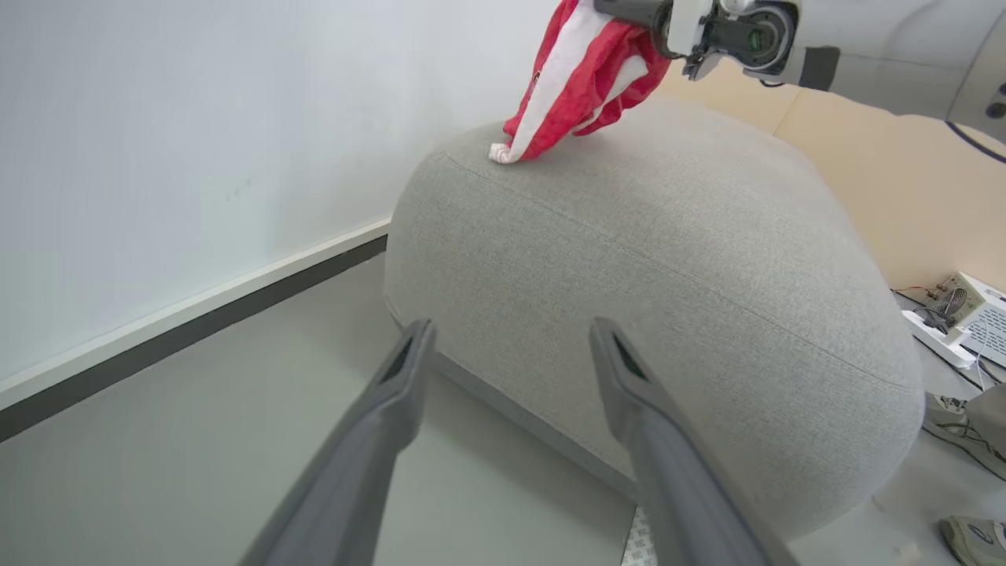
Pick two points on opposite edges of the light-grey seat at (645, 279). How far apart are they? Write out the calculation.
Actual size ≈ 51.2 cm
Edges: (440, 145), (907, 451)
Size in the image = √((907 − 440)² + (451 − 145)²) = 558 px
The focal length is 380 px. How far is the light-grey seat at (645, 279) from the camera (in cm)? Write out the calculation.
Depth = focal length × actual size / size in the image = 380 × 51.2 / 558 = 34.9 cm
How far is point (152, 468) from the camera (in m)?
0.382
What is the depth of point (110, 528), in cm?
33.2
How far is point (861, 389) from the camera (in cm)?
29.4
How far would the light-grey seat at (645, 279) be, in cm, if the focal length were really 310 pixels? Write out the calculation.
Depth = focal length × actual size / size in the image = 310 × 51.2 / 558 = 28.4 cm
